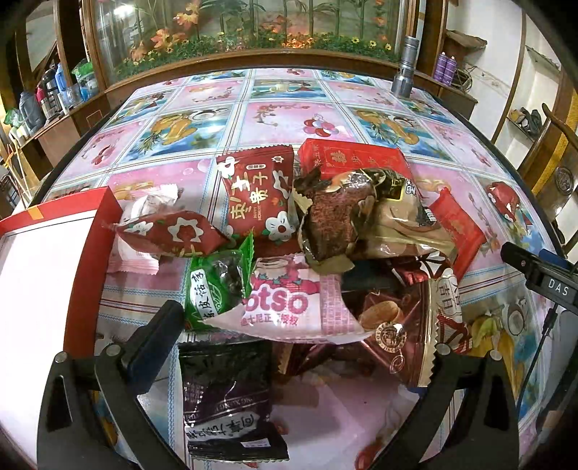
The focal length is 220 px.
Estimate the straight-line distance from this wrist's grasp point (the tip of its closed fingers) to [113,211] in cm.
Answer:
13.5

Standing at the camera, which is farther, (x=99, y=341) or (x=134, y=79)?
(x=134, y=79)

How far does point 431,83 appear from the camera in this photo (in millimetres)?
842

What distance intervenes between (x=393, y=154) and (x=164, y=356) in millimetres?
214

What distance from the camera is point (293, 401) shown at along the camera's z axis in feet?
0.272

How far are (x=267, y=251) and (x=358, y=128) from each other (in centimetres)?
19.9

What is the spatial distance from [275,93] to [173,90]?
22.2 centimetres

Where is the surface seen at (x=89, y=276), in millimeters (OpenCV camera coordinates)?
(-117, 25, 100)

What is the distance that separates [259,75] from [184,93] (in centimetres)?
15.8

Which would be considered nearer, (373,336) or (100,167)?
(373,336)

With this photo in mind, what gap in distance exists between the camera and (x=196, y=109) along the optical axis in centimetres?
27.0

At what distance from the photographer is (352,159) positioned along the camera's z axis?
0.160 metres

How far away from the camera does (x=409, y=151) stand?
0.682 feet

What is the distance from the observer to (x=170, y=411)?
2.98 inches

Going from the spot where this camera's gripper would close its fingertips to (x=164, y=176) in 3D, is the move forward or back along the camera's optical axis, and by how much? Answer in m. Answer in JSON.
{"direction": "forward", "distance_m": 0.047}

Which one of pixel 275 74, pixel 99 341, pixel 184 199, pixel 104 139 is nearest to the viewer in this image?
pixel 99 341

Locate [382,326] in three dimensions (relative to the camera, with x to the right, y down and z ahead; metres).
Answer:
(0.039, 0.034, 0.073)

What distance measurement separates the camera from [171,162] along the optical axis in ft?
0.622

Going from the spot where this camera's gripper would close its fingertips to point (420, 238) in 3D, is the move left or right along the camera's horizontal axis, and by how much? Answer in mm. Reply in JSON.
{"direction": "right", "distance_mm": 62}

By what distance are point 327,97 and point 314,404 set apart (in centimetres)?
37.5

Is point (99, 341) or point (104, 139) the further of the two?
point (104, 139)

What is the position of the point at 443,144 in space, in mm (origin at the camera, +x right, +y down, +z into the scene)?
(237, -133, 233)

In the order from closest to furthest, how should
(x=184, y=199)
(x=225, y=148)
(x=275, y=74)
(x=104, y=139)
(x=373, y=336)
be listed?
(x=373, y=336)
(x=184, y=199)
(x=225, y=148)
(x=104, y=139)
(x=275, y=74)

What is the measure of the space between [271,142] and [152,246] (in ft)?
0.501

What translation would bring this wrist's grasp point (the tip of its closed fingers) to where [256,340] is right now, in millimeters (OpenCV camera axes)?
(-9, 10, -42)

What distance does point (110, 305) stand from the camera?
0.352 feet

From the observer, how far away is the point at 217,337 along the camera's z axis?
10.0cm
